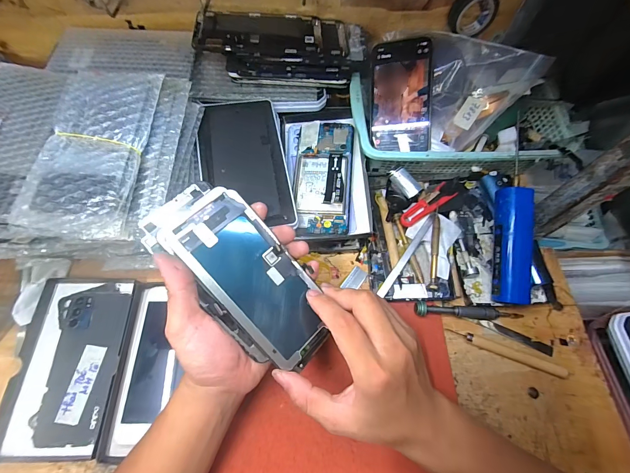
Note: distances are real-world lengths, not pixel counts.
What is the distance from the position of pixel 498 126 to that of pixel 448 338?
28.7 cm

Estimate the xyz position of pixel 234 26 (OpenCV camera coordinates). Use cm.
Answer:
(-10.3, -27.1, 40.1)

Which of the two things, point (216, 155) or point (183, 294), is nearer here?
point (183, 294)

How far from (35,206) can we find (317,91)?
33.5 centimetres

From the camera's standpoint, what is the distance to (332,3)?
389mm

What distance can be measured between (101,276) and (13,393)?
141 mm

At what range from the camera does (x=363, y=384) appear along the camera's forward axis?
231 millimetres

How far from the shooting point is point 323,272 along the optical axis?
0.389 m

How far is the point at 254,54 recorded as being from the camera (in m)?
0.371

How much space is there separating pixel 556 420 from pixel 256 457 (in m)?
0.307

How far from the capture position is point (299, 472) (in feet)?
0.979

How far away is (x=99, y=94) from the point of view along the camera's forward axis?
30.0cm

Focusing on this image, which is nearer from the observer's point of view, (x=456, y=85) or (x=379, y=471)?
(x=379, y=471)

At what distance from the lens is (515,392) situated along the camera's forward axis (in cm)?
33.3

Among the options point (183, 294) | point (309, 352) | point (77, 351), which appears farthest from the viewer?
point (77, 351)

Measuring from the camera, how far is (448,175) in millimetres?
425

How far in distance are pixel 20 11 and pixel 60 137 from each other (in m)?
0.238

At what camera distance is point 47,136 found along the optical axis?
29.2cm

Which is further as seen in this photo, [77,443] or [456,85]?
[456,85]

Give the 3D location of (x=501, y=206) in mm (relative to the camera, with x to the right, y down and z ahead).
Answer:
(217, -35, 360)

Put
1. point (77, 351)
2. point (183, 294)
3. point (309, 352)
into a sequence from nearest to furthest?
1. point (183, 294)
2. point (309, 352)
3. point (77, 351)

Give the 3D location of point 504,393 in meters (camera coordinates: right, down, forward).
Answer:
(0.203, 0.168, 0.332)

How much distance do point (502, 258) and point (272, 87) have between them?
0.355m
